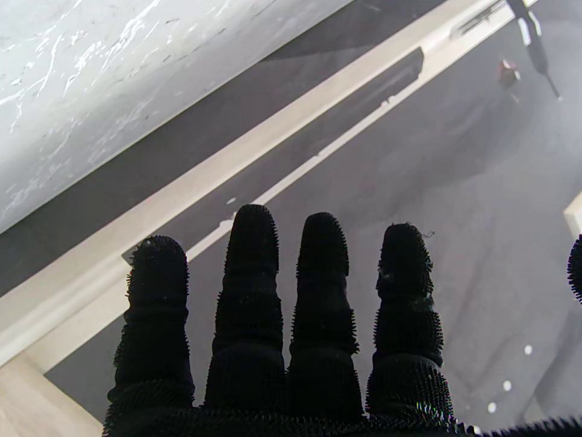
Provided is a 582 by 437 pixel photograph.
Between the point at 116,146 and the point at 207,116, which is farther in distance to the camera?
the point at 207,116

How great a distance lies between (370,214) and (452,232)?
18.1 centimetres

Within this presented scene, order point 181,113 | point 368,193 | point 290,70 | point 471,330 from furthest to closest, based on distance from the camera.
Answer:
1. point 471,330
2. point 368,193
3. point 290,70
4. point 181,113

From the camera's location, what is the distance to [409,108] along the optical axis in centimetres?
57.9

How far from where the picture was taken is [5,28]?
0.545ft

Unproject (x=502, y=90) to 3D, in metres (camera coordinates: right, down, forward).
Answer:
(0.431, -0.260, 0.646)

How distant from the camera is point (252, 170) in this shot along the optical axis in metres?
0.491

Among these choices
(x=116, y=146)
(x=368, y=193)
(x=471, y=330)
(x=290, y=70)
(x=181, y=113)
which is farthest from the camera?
(x=471, y=330)

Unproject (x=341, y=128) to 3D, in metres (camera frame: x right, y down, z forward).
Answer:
(0.083, -0.145, 0.537)

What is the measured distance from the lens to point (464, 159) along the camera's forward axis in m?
0.617

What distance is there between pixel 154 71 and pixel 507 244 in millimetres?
686

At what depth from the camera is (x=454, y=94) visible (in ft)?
2.002

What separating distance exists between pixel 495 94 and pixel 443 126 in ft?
0.498

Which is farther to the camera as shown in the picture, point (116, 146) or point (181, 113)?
point (181, 113)

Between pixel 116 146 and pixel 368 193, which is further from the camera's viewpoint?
pixel 368 193

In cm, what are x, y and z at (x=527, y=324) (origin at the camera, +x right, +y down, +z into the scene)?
(50.2, 22.5, 66.4)

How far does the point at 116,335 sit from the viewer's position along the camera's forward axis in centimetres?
43.0

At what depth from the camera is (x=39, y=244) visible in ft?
1.325

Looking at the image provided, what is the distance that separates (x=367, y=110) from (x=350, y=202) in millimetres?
158

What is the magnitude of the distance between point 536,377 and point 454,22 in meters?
0.747

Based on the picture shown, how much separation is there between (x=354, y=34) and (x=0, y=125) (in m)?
0.489

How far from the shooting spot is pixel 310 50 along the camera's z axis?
514 millimetres

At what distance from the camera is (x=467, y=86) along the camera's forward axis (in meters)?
0.619
